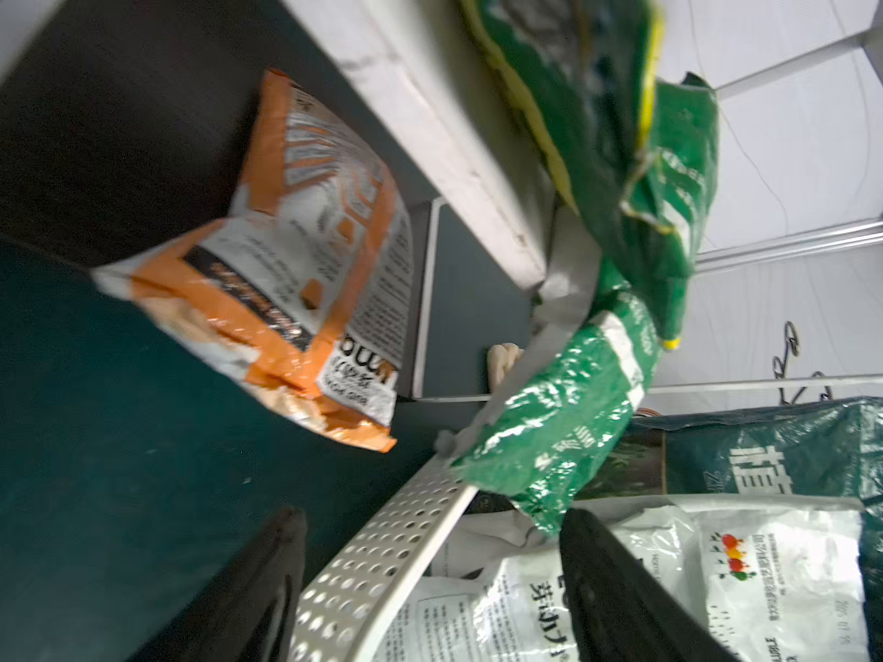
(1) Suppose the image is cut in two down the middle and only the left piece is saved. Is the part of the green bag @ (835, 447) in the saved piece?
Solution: no
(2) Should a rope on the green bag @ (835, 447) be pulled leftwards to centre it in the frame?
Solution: yes
